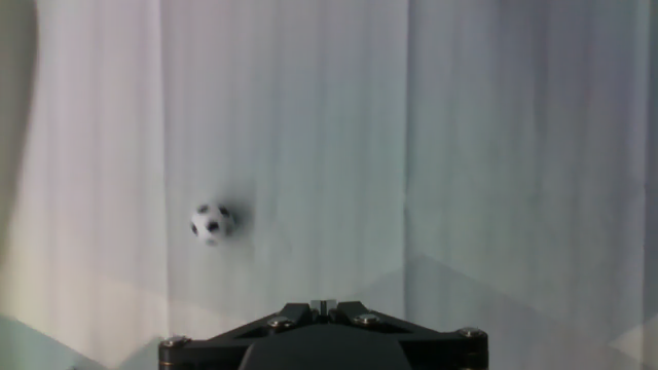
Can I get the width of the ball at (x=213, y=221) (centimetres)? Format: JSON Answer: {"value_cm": 3.4}
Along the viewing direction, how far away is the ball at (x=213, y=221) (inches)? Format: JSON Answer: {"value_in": 15.4}
